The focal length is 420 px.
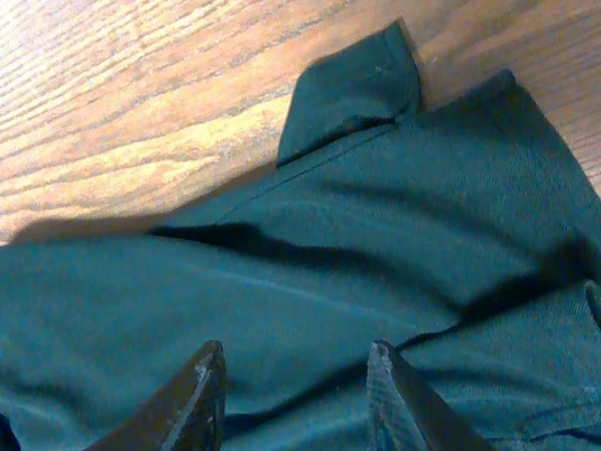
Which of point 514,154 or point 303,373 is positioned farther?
point 303,373

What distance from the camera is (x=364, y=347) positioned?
22.3 cm

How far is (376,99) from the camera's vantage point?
212 millimetres

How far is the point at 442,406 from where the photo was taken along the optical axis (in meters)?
0.067

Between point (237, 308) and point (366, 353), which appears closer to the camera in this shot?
point (366, 353)

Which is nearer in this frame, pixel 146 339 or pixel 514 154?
pixel 514 154

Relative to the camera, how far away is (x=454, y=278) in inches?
8.10

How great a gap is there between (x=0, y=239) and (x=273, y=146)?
24.0cm

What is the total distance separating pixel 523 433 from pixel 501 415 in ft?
0.038

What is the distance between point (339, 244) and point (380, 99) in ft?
0.251

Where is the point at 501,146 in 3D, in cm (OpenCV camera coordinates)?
(9.2, -3.6, 19.4)

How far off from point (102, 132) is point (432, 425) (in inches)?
11.04

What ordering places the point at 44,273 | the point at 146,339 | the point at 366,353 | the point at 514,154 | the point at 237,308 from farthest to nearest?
1. the point at 44,273
2. the point at 146,339
3. the point at 237,308
4. the point at 366,353
5. the point at 514,154

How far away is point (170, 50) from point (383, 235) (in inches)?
6.71

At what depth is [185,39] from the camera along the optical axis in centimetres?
25.1

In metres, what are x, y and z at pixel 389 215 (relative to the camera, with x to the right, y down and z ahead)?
(0.044, -0.005, 0.213)

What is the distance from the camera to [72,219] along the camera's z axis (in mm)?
295

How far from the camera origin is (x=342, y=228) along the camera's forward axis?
223 millimetres

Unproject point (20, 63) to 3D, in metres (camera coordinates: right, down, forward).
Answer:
(-0.203, -0.118, 0.300)

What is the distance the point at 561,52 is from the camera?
18.5cm

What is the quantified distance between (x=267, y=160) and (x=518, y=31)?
0.137 metres

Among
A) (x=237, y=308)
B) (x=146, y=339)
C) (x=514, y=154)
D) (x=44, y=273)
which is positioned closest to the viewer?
(x=514, y=154)

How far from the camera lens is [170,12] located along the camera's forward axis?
25.3 centimetres
